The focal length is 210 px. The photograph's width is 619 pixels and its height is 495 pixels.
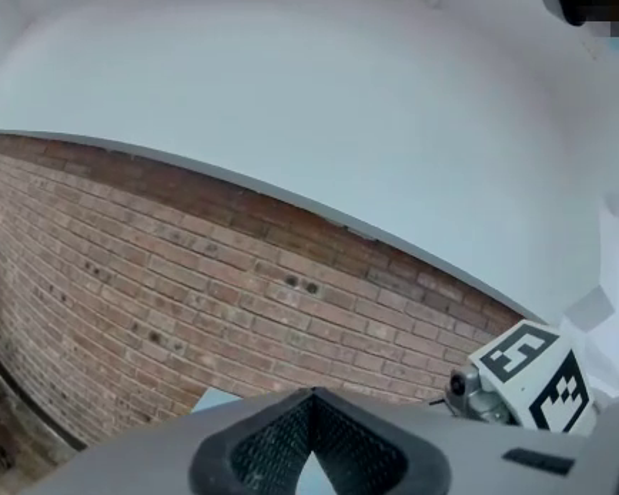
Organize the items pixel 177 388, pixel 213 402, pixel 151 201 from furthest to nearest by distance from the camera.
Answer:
pixel 151 201
pixel 177 388
pixel 213 402

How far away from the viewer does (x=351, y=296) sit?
69.0 centimetres

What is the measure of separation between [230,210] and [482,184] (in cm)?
89.1

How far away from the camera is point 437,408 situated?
0.137m

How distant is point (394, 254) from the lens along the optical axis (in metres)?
0.727

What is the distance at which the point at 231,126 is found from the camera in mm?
607

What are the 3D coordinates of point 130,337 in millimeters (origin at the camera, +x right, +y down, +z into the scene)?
(-644, 295, 592)

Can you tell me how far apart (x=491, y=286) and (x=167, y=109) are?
1248mm

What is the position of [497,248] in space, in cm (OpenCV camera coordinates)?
(66.8, -2.0, 63.0)

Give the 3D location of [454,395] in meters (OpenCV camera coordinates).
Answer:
(0.122, 0.118, 0.130)

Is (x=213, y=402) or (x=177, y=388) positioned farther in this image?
(x=177, y=388)

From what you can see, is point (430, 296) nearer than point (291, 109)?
No

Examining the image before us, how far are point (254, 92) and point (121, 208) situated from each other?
0.620 m

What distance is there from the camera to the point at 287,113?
0.628 metres

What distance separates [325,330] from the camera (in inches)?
26.09

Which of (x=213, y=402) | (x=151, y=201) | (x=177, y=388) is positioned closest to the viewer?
(x=213, y=402)

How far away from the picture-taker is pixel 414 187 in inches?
24.66

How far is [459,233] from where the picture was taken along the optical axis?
62.1cm

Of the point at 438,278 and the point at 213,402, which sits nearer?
the point at 213,402

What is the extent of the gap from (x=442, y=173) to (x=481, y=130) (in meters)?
0.353

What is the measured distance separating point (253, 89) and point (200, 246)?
542 mm

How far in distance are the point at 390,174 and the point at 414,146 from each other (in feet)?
0.506

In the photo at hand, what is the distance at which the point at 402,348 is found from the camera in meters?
0.677
